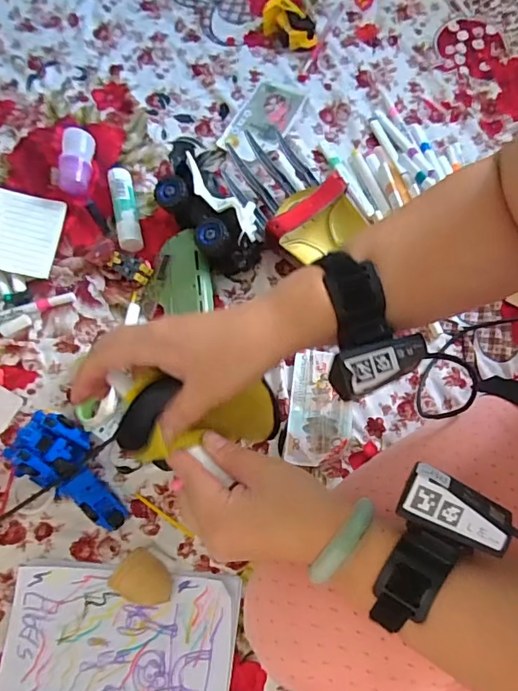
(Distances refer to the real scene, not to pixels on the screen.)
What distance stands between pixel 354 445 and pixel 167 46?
0.59m

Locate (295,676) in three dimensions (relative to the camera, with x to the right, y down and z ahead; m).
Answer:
(0.028, 0.239, 0.303)

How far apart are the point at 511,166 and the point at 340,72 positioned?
44.6cm

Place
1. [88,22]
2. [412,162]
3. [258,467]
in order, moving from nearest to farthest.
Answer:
[258,467] → [412,162] → [88,22]

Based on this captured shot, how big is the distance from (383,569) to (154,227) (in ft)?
1.59

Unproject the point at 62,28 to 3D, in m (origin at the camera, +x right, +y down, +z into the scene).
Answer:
(-0.239, -0.397, 0.788)

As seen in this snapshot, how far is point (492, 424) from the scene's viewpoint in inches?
14.70

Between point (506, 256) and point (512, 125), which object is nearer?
point (506, 256)

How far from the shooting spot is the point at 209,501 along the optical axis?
0.30m

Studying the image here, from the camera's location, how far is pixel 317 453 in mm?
474

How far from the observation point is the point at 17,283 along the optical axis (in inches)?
24.25

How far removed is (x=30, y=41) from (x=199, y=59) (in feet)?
0.73

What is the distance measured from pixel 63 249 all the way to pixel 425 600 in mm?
554

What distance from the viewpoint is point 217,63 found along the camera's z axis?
2.378 ft

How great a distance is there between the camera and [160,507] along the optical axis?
49.3 cm

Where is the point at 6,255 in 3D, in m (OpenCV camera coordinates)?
(-0.264, -0.082, 0.618)

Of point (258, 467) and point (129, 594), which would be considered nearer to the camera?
point (258, 467)

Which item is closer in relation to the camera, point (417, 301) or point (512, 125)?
point (417, 301)

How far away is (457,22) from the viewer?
2.417 feet

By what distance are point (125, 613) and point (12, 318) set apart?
13.57 inches

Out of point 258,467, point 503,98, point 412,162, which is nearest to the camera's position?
point 258,467

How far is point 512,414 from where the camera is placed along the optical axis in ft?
1.24

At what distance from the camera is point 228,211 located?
55.4cm
